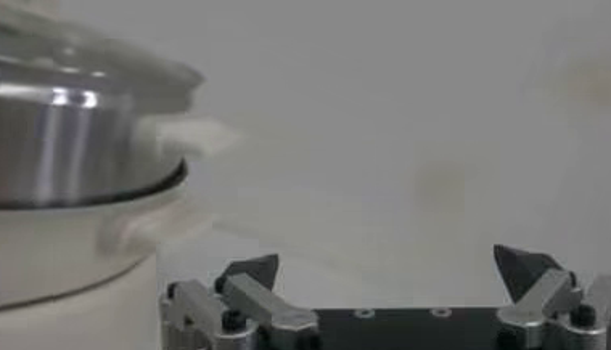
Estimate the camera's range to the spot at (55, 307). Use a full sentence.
The spot at (55, 307) appears at a camera distance of 315mm.
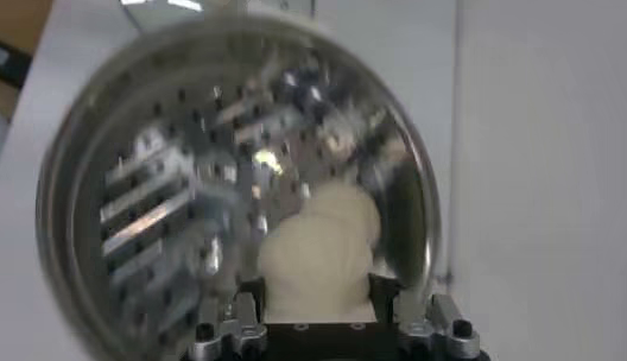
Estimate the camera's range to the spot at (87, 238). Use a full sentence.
The spot at (87, 238) appears at a camera distance of 288mm.
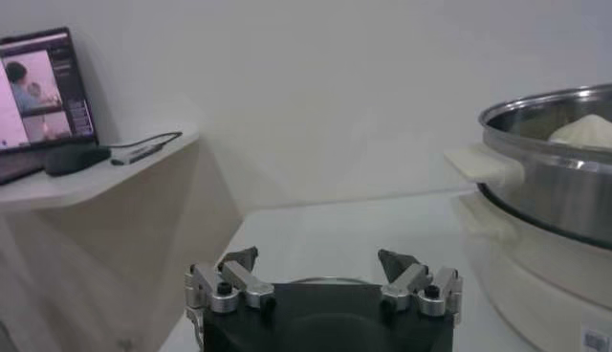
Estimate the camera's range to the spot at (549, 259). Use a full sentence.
The spot at (549, 259) appears at a camera distance of 273mm.
